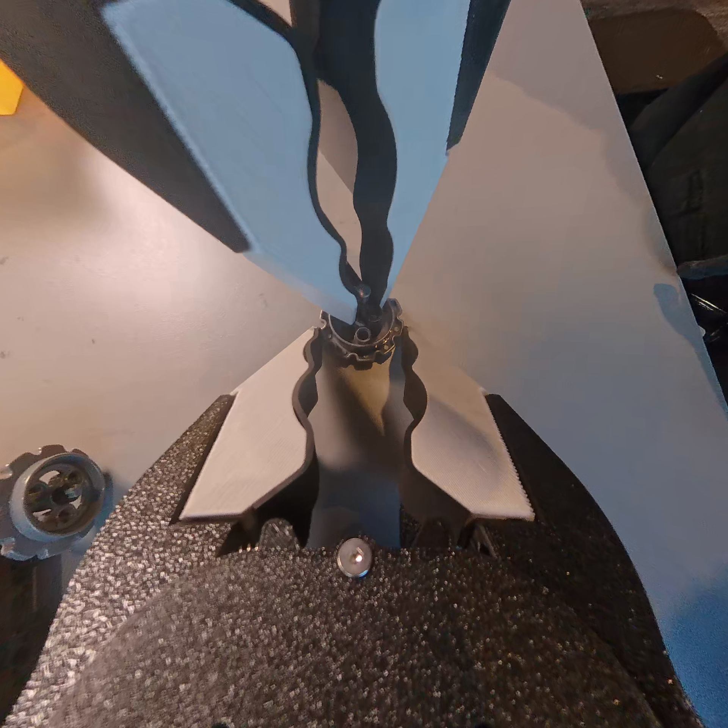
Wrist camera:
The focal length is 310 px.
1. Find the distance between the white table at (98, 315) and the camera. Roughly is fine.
16 cm
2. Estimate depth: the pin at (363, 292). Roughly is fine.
12 cm
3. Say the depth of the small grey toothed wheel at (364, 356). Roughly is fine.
15 cm
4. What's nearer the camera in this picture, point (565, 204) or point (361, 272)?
point (361, 272)
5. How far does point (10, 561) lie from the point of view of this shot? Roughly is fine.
11 cm
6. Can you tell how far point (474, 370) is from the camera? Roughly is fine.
15 cm
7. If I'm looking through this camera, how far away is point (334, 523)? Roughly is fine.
13 cm
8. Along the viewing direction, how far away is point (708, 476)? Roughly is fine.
14 cm
